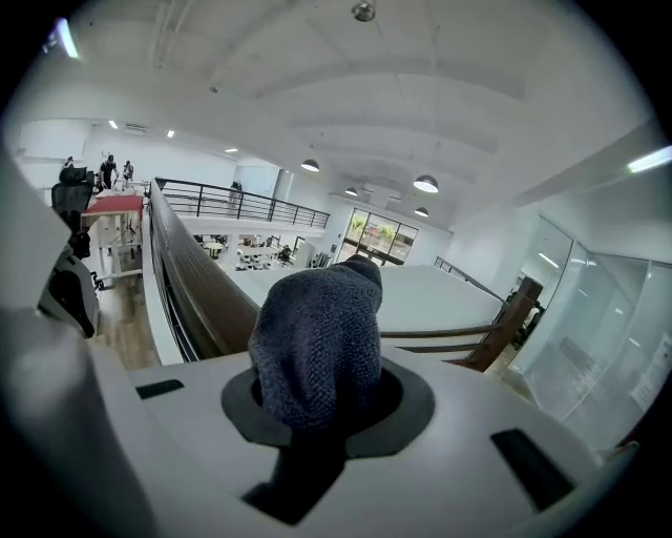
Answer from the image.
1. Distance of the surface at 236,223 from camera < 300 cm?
Nope.
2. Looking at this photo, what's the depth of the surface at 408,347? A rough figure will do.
That's 141 cm.
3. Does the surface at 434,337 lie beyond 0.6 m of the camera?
Yep.
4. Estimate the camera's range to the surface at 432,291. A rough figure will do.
About 130 cm.
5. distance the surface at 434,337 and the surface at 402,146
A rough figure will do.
It comes to 384 cm.
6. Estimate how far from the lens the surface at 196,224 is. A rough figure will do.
Its depth is about 326 cm.
